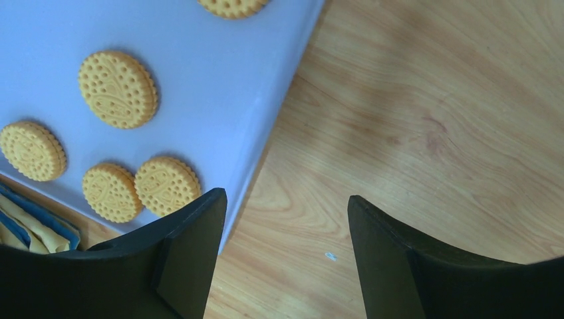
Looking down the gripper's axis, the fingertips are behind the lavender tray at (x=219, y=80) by 6.3 centimetres.
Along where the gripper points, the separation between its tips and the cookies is 6.3 centimetres.
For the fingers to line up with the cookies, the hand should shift 10.4 centimetres to the left.
